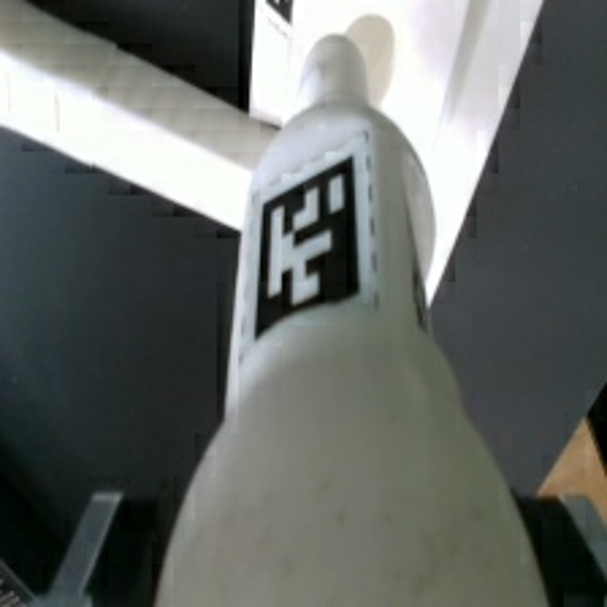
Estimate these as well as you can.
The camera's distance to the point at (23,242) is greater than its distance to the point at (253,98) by 3.8 centimetres.
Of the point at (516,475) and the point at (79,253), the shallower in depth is the point at (79,253).
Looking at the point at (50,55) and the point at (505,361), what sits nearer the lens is the point at (50,55).
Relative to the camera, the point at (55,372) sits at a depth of 28.5 centimetres.
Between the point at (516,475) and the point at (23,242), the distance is 34.4 centimetres.
